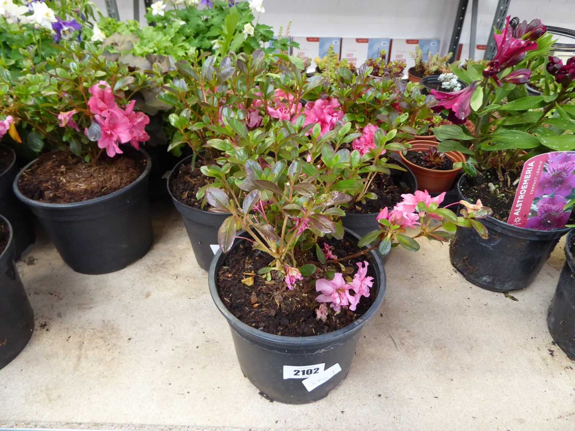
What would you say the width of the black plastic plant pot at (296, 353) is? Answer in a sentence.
To fit around the black plastic plant pot at (296, 353), the fingers should spread 23.4 cm.
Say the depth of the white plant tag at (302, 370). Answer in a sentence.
The z-distance from the camera to the white plant tag at (302, 370) is 74.3 cm.
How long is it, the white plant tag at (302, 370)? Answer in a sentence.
Taking its longest dimension, the white plant tag at (302, 370) measures about 5.5 cm.
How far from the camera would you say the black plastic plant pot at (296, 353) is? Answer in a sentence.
The picture puts the black plastic plant pot at (296, 353) at a depth of 71.4 cm.
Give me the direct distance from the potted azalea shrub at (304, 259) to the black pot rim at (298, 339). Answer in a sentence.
Measured point to point, the potted azalea shrub at (304, 259) and the black pot rim at (298, 339) are 12.3 cm apart.
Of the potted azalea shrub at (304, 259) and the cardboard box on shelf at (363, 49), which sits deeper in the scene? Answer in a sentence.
Of the potted azalea shrub at (304, 259) and the cardboard box on shelf at (363, 49), the one sitting further away is the cardboard box on shelf.
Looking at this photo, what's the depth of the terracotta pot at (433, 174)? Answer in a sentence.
In this image, the depth of the terracotta pot at (433, 174) is roughly 106.2 cm.
